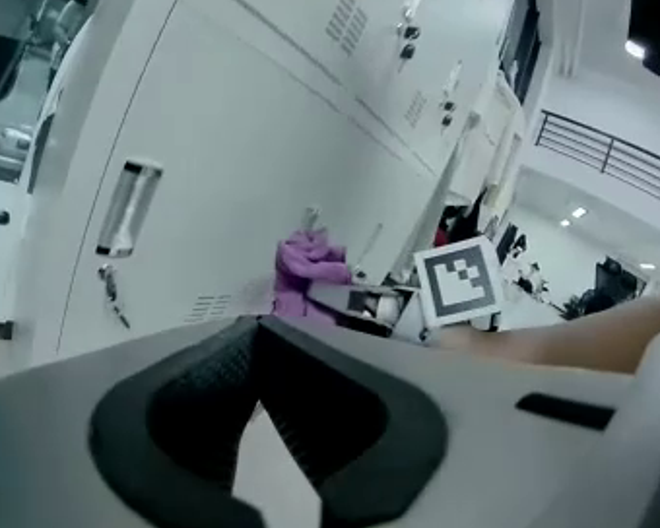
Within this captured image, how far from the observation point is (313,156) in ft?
1.311

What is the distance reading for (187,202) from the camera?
29.0 centimetres

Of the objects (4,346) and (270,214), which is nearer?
(270,214)

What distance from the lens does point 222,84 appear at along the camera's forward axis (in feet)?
0.764

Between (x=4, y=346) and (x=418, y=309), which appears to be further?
(x=4, y=346)

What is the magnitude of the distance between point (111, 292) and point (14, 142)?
2.902ft

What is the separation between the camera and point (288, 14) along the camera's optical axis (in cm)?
23.3

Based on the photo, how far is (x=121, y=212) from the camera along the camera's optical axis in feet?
0.781

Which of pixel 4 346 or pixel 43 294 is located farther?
pixel 4 346

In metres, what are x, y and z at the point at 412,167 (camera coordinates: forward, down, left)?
(0.693, -0.220, -0.205)

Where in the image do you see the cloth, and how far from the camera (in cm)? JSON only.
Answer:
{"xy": [307, 268], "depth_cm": 31.9}

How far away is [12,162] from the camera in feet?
1.786

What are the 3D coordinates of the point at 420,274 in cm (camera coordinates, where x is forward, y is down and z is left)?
(27.0, 1.1, -7.9)

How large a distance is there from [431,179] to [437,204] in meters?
0.579

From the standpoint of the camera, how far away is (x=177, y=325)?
0.404 m

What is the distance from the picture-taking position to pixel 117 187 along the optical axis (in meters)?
0.219

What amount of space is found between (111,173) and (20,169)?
33.62 inches

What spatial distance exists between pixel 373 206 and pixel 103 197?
1.738ft
